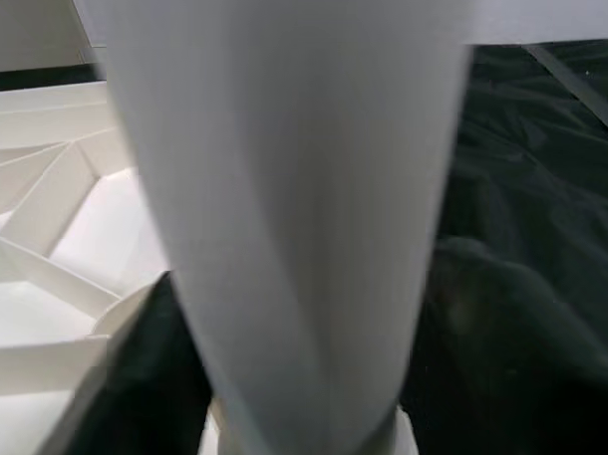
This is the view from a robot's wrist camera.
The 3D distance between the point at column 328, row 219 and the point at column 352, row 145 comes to 1 centimetre.
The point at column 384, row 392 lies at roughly 6 centimetres from the camera.
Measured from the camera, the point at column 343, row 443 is 6 centimetres away.
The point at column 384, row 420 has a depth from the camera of 6 centimetres.
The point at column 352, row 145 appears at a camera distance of 6 centimetres.
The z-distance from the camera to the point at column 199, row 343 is 6 centimetres.
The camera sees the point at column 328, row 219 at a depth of 6 centimetres.
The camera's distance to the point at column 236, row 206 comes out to 6 centimetres.
